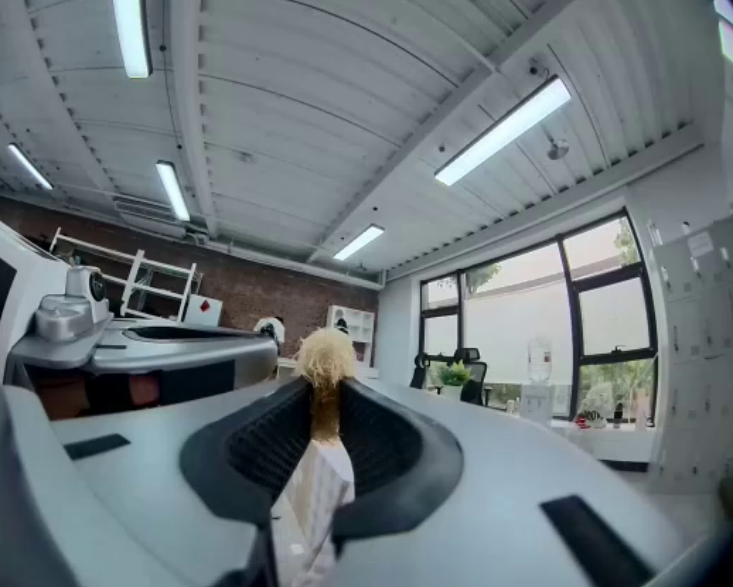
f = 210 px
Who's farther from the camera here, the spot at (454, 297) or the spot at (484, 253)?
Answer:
the spot at (454, 297)
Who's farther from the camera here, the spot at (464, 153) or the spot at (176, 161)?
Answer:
the spot at (176, 161)
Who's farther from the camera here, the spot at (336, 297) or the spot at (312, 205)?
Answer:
the spot at (336, 297)
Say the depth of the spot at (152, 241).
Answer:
roughly 2.63 m
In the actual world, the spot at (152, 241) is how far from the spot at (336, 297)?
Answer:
roughly 3.83 m
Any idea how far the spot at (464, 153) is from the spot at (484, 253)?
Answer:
roughly 2.00 m
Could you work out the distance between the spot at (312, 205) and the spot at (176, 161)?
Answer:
roughly 1.79 m
